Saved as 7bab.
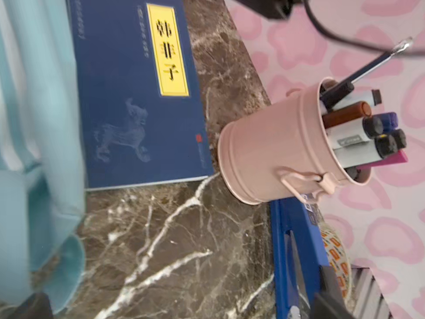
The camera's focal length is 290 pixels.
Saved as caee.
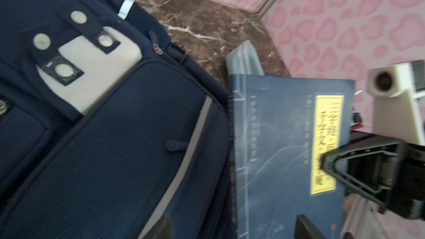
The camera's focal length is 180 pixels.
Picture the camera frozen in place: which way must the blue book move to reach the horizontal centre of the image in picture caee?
Left

